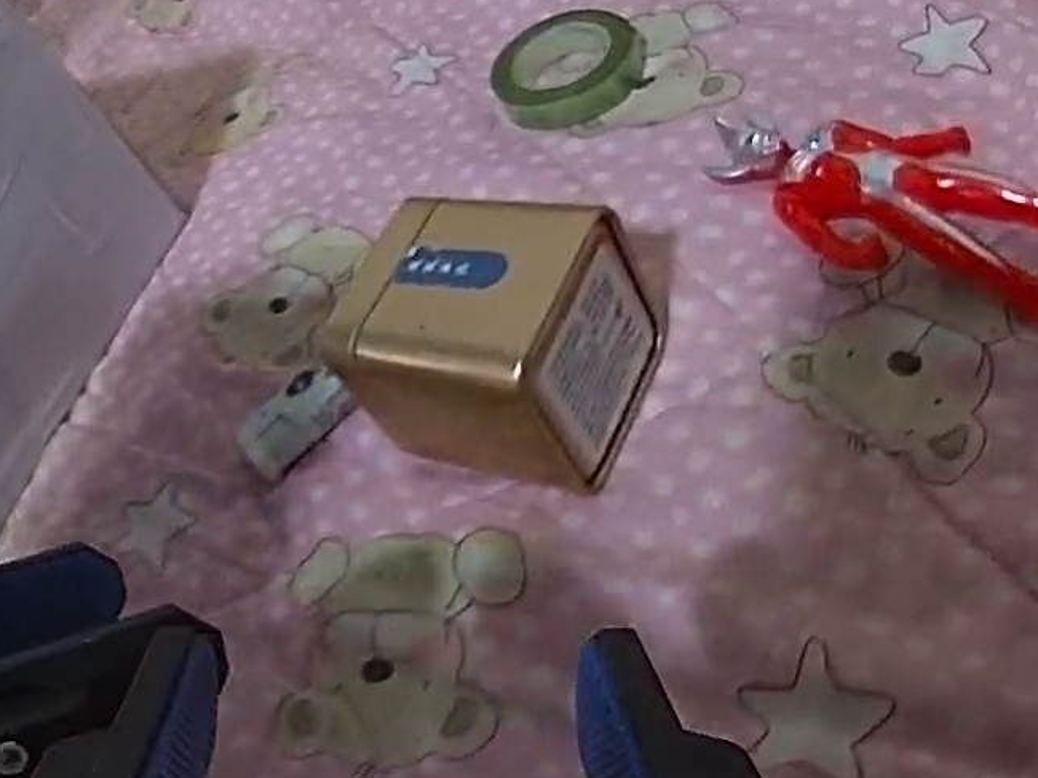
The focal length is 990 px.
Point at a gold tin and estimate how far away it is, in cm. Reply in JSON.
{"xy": [500, 339], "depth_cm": 18.2}
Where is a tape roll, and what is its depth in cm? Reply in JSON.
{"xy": [562, 72], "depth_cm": 28.7}
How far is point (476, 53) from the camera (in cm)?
33.0
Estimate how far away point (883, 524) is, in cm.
17.0
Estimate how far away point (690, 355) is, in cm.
21.5
